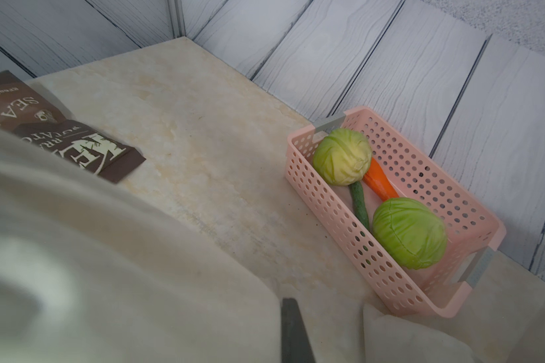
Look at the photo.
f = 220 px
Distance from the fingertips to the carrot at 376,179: 0.352 m.
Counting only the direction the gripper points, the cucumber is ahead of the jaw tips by 0.232 m.
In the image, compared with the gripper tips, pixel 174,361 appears lower.
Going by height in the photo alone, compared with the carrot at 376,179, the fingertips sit lower.
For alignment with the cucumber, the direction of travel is right.
